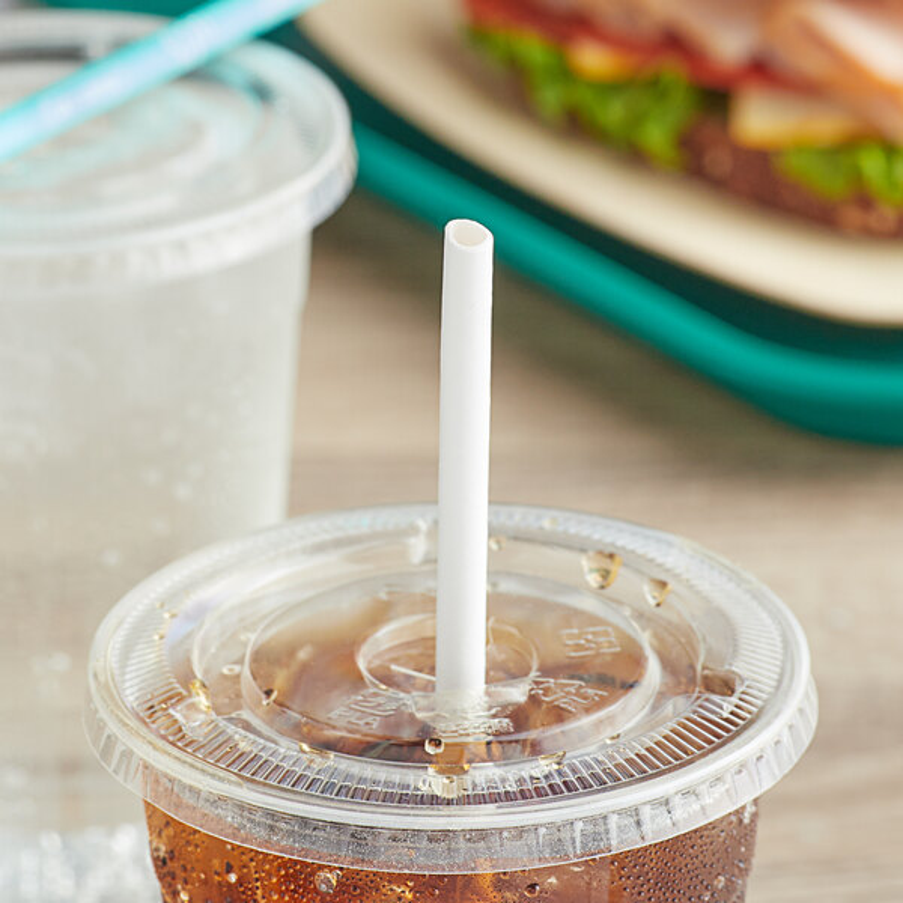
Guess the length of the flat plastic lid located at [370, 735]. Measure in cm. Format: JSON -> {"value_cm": 9.8}
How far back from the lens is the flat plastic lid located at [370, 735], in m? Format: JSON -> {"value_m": 0.333}
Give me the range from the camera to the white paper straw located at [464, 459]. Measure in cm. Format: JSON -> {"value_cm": 33.2}
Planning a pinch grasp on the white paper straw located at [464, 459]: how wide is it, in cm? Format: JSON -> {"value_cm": 0.6}
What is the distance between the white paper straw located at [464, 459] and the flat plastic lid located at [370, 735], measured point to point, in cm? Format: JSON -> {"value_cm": 3.9}
